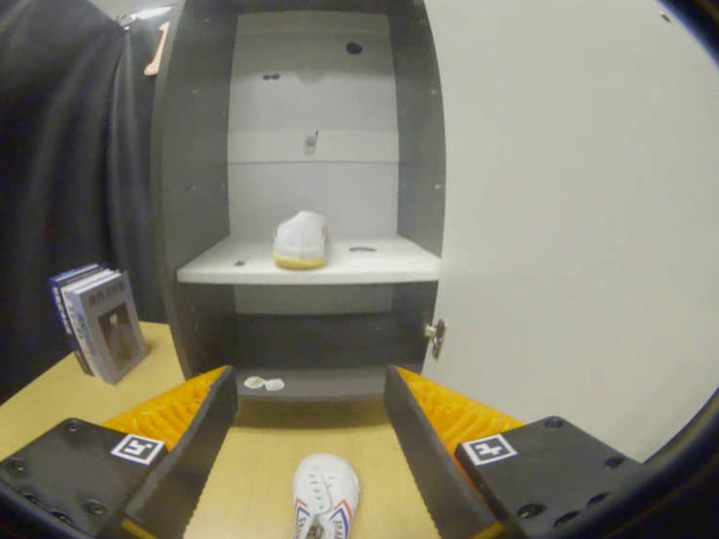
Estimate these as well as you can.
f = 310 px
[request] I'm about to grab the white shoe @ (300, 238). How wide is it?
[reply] 0.059 m
